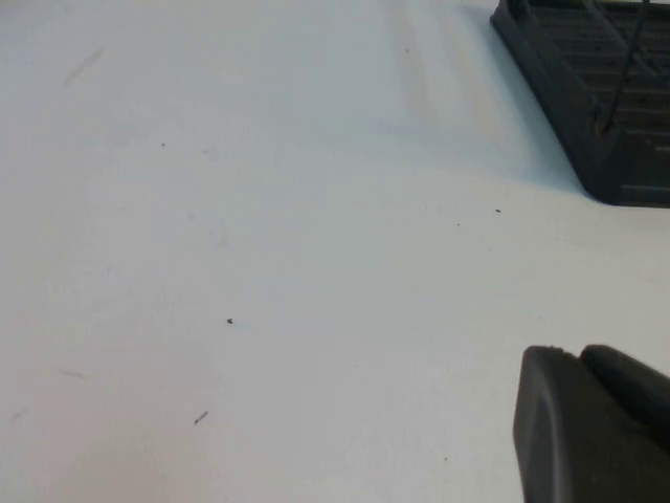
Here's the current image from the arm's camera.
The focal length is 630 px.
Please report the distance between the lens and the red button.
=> I don't see the red button anywhere in the frame.
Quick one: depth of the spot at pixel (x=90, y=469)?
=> Approximately 23.1 centimeters.
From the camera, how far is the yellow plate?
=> I don't see the yellow plate anywhere in the frame.
